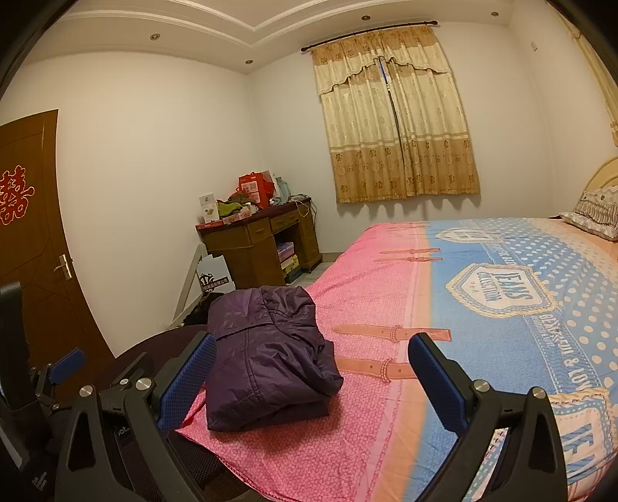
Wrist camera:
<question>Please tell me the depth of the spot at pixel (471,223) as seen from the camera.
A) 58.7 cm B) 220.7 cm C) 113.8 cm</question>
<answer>C</answer>
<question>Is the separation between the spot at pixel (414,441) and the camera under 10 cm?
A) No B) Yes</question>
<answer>A</answer>
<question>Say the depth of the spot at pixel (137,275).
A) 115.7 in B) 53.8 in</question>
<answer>B</answer>
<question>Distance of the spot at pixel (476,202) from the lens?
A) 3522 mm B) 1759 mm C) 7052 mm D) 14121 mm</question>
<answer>B</answer>
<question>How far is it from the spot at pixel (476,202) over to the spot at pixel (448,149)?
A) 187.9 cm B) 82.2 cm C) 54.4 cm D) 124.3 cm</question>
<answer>C</answer>
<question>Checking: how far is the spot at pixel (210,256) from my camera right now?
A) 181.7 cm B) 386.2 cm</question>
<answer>A</answer>
